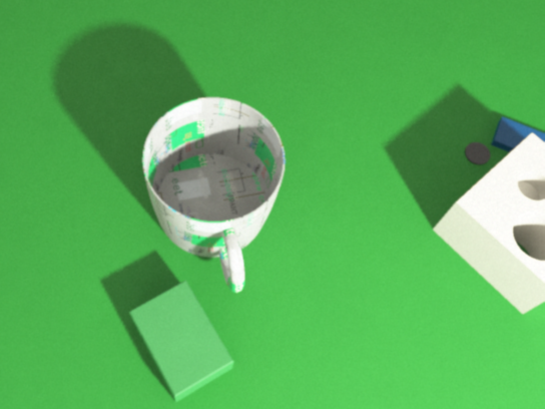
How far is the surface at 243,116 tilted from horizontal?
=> About 88°
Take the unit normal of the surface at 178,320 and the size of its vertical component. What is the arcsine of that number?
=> About 90°
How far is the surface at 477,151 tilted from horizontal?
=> About 0°
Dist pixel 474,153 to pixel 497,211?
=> About 9 cm
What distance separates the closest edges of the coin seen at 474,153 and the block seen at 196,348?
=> About 26 cm
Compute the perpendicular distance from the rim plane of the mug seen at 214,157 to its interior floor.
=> About 7 cm
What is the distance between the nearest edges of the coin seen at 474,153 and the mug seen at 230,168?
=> About 17 cm
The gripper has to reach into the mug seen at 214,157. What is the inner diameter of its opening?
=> About 10 cm
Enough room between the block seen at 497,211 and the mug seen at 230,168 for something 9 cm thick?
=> Yes
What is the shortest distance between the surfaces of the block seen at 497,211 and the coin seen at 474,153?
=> About 1 cm
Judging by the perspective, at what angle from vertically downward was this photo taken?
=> About 25°
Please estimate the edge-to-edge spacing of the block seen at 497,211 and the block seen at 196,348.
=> About 19 cm
